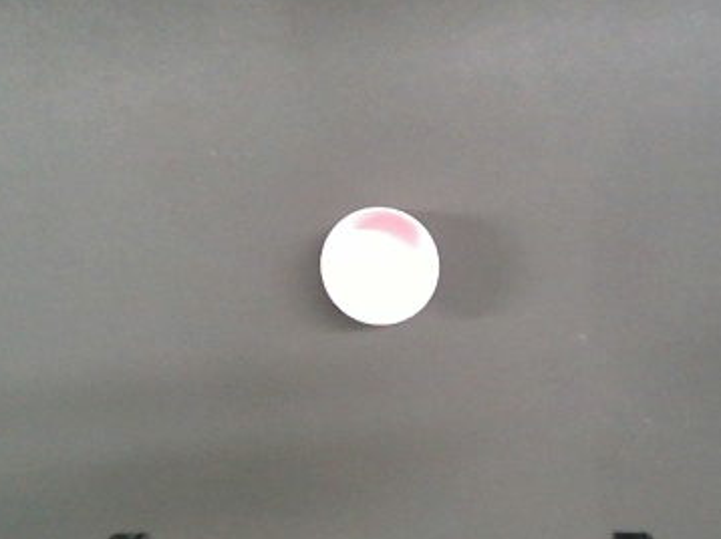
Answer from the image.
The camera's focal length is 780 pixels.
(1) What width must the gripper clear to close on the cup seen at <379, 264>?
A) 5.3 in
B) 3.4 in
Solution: B
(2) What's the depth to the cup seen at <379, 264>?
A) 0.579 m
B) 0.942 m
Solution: A
